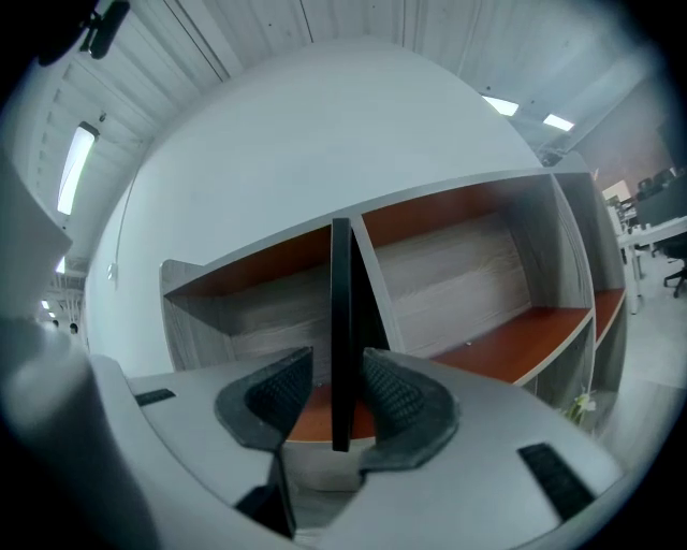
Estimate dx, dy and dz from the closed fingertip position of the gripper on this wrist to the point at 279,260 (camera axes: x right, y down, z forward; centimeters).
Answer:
(-7.2, -6.7, 9.1)

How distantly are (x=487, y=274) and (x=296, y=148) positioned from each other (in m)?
0.487

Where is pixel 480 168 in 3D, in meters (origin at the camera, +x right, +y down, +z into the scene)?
(0.312, -0.234, 0.263)

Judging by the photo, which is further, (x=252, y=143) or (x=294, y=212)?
(x=252, y=143)

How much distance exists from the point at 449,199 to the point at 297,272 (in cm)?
24.4

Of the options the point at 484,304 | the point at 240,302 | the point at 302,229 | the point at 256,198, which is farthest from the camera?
the point at 256,198

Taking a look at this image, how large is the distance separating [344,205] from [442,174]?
218mm

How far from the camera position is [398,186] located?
0.930 ft

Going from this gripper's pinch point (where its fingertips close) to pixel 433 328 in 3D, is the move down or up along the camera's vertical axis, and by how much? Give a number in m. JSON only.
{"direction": "down", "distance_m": 0.039}

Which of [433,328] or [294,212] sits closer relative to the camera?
[433,328]

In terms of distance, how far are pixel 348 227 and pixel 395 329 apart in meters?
0.089

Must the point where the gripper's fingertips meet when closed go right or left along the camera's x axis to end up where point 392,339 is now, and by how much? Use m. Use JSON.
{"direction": "right", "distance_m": 0.047}

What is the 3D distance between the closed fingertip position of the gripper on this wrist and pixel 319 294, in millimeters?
166

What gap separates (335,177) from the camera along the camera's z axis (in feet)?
1.001

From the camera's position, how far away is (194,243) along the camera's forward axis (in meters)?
0.347

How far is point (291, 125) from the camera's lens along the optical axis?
0.353 m

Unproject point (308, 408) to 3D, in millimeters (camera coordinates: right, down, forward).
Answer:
(-47, 190, 184)

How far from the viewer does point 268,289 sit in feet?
0.926

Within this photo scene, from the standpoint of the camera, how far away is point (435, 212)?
0.181 m

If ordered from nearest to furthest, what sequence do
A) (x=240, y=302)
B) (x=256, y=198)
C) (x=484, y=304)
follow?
(x=484, y=304), (x=240, y=302), (x=256, y=198)

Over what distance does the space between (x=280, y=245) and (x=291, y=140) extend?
369 mm

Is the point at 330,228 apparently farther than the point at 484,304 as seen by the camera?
No

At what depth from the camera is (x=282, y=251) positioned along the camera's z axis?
174 mm

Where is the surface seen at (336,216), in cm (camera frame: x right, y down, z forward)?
(-0.5, -5.0, 14.2)

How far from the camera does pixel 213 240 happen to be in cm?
33.5

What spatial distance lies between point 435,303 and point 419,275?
5.3 cm

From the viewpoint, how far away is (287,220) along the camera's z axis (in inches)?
12.12
